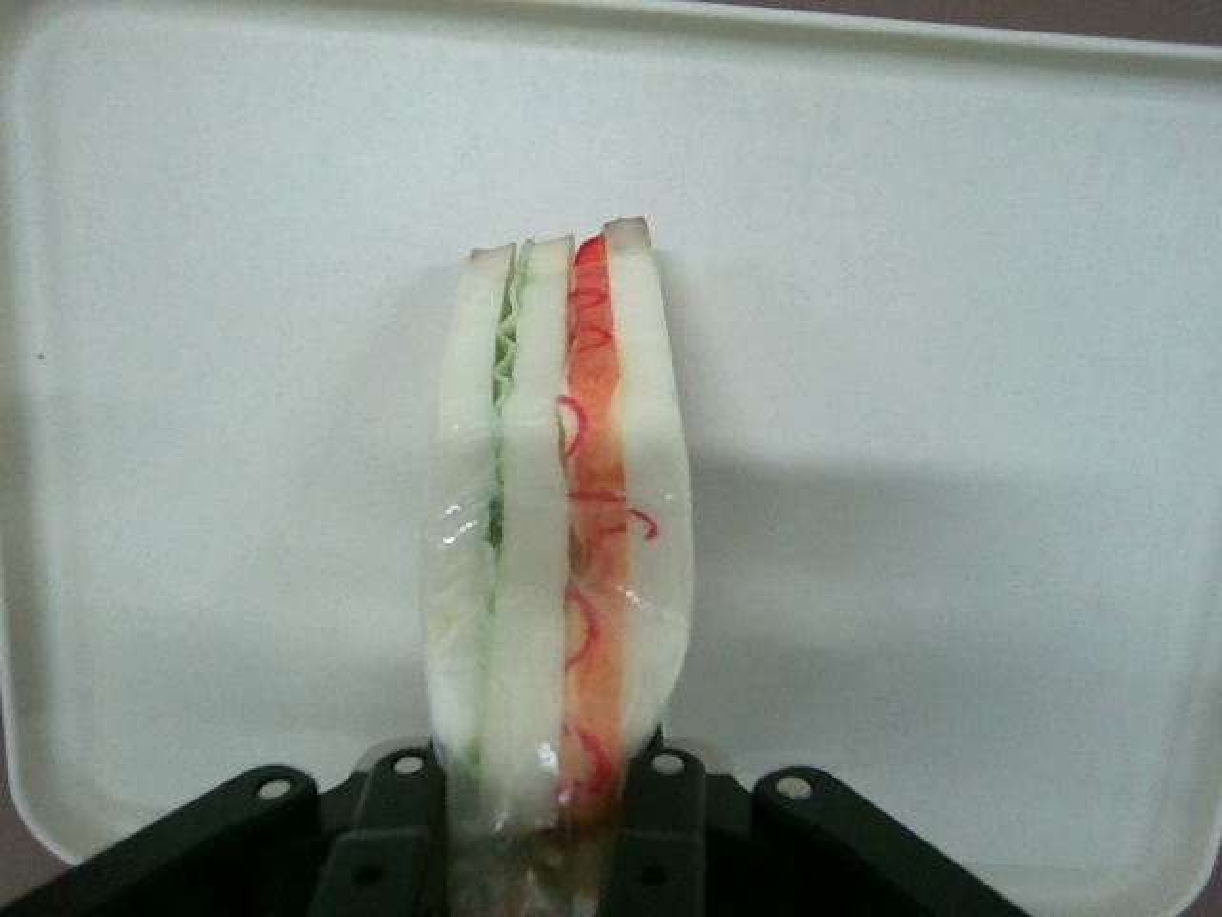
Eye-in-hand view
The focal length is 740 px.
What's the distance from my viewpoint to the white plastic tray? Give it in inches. 8.2 inches
